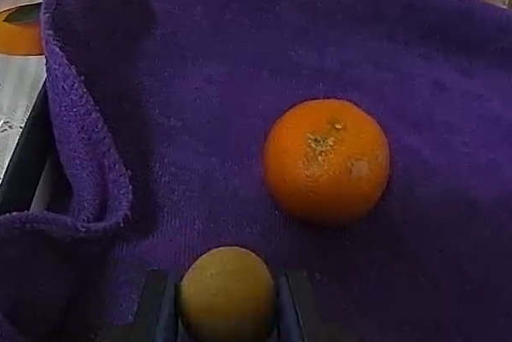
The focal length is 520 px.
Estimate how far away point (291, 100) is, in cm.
20.5
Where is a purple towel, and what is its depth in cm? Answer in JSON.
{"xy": [446, 75], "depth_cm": 23.4}
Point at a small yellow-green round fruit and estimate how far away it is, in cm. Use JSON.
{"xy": [224, 313], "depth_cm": 10.6}
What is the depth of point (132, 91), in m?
0.186
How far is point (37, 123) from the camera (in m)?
0.141
